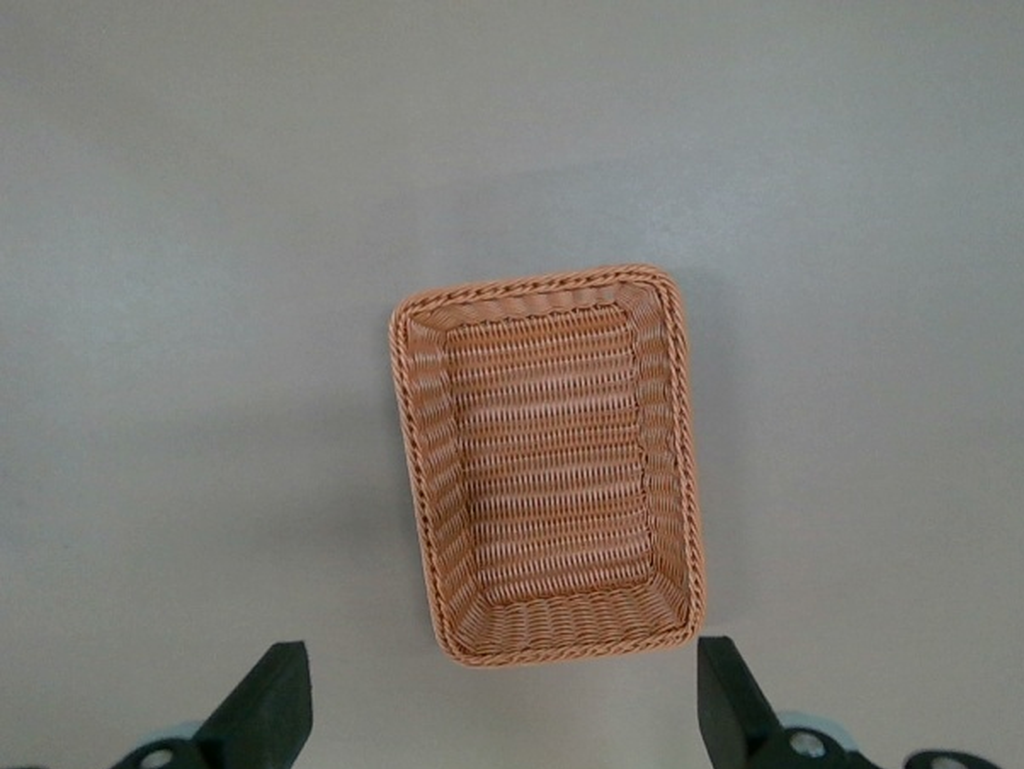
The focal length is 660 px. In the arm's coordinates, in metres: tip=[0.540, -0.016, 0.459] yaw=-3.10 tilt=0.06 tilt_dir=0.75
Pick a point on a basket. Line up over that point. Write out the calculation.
Basket: at (541, 387)
Spot straight below the gripper: (555, 399)
Offset right in the picture ≈ -0.012 m
Offset up in the picture ≈ 0.011 m
Picture right, in the arm's axes = (cos(yaw), sin(yaw)) = (cos(-3.10), sin(-3.10)) = (-0.999, -0.042)
Picture up, in the arm's axes = (-sin(yaw), cos(yaw)) = (0.042, -0.999)
Move = offset right × picture right + offset up × picture up = -0.012 × (-0.999, -0.042) + 0.011 × (0.042, -0.999) = (0.012, -0.010) m
Target = tip + move = (0.540, -0.016) + (0.012, -0.010) = (0.552, -0.026) m
Distance to move = √(0.012² + (-0.010)²) = 0.016 m
Already lined up (within 0.02 m)? 0.016 < 0.02, so yes
